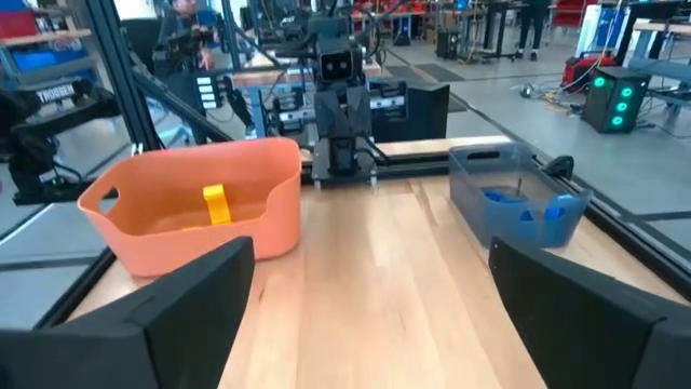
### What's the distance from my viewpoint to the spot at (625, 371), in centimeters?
Roughly 6.2 cm.

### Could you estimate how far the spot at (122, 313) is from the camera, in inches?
About 2.4 in.

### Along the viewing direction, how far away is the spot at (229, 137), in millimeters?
Close to 625 mm.

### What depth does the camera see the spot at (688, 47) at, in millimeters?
About 3190 mm from the camera.

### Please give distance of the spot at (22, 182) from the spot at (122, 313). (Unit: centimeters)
I'd say 80.0 cm.

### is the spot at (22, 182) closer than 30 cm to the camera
nope

